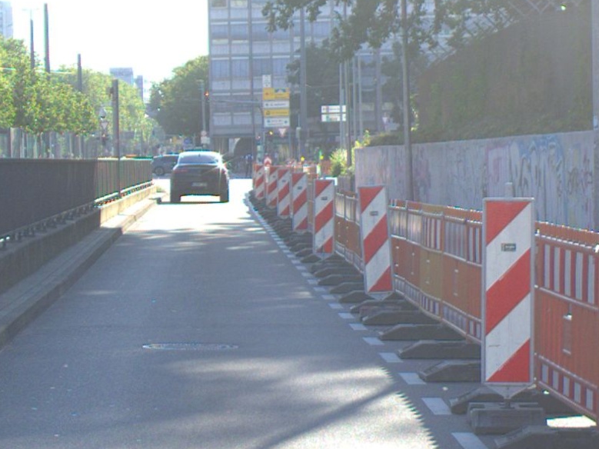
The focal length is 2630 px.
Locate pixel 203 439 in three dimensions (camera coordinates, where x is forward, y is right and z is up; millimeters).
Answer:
(14533, -529, -1176)

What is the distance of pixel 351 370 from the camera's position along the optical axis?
19.2 meters

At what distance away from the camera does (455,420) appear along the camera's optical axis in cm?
1528

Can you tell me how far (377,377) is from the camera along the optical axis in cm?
1868

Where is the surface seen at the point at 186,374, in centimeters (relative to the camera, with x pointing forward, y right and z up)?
(1871, -81, -106)

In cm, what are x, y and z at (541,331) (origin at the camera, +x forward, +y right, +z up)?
(1475, 135, -60)

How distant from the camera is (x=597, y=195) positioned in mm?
32636

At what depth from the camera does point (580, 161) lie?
34006 millimetres

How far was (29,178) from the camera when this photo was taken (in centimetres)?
3069

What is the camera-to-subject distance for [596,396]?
14.5m

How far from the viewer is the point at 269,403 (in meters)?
16.6

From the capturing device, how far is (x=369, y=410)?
53.4ft
